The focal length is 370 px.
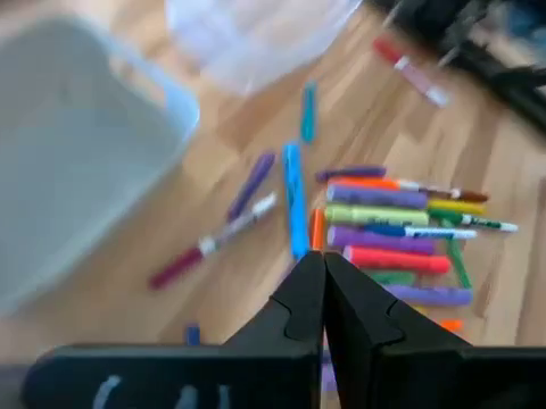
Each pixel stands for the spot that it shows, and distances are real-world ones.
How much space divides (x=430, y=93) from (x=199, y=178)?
14.21 inches

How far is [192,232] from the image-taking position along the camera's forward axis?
0.322 metres

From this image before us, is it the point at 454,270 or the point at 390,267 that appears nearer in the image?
the point at 390,267

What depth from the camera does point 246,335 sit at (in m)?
0.060

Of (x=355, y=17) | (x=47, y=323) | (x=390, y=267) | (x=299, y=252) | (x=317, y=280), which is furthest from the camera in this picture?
(x=355, y=17)

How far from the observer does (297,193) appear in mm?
355

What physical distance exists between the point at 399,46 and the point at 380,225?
316 mm

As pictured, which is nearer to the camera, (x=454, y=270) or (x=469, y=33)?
(x=454, y=270)

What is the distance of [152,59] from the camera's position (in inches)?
15.23

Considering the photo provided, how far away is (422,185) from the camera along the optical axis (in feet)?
1.380

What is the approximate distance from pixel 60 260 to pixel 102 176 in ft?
0.253

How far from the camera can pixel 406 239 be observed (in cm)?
37.2

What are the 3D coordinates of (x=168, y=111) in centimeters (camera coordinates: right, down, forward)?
(-8.4, -7.5, 30.4)

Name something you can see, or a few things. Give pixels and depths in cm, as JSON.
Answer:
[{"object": "blue pen", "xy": [294, 199], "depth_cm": 35.3}]

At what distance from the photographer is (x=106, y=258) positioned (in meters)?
0.292

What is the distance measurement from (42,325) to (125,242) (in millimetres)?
79

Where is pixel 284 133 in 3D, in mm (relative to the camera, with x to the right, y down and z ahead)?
(14, -77, 401)

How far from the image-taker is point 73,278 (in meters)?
0.279
